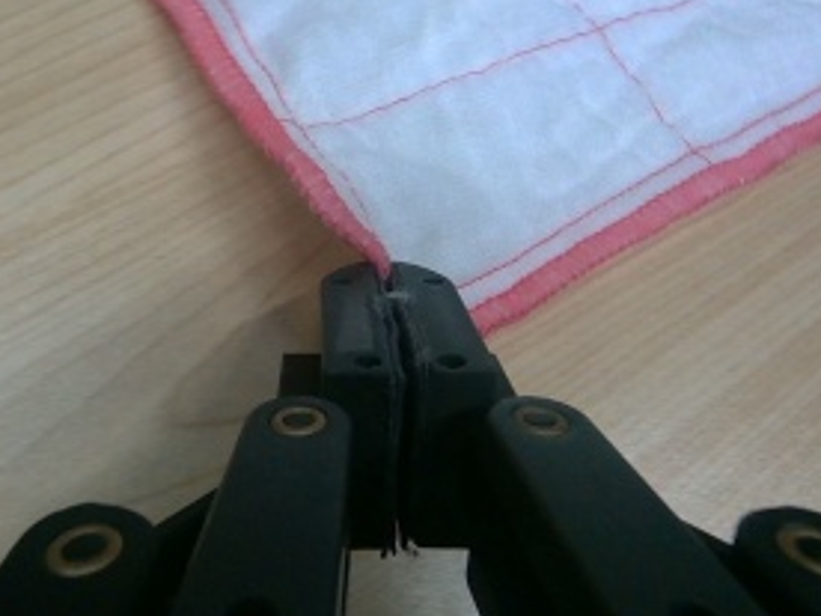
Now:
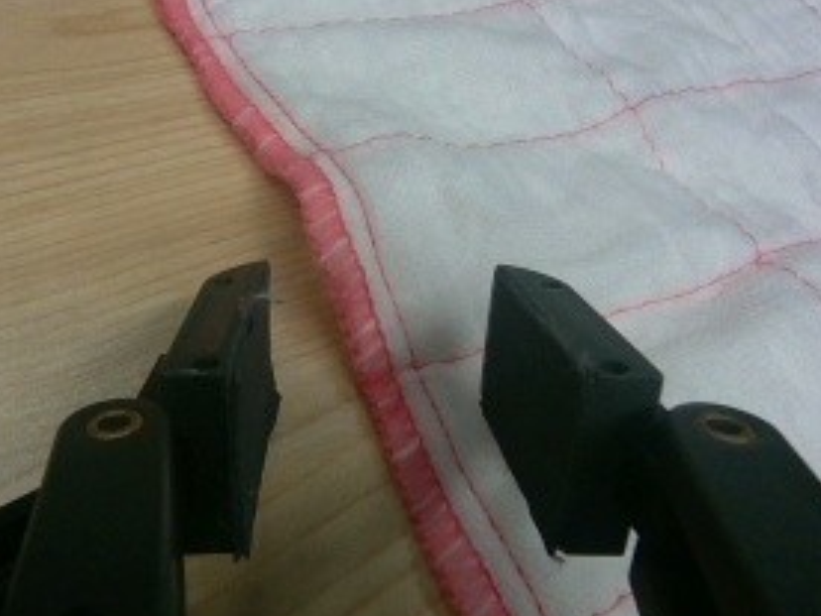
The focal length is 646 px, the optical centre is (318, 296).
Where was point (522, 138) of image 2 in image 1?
out of view
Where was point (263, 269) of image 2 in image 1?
on the gripper
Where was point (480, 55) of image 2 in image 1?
out of view
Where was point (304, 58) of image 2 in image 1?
out of view
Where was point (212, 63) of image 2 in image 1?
out of view
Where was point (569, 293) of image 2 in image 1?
on the gripper
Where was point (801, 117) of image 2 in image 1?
out of view
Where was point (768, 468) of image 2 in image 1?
on the gripper
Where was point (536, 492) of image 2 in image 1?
on the gripper
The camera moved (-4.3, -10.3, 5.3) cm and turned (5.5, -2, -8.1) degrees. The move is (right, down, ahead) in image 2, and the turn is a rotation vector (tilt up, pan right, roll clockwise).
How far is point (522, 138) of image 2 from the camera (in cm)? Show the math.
Match in image 1: out of view, so can't triangulate
Depth by eye ≈ 14.5 cm
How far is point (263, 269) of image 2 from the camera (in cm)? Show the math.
Match in image 1: it moves with the camera, so can't triangulate
Depth by eye ≈ 9.3 cm
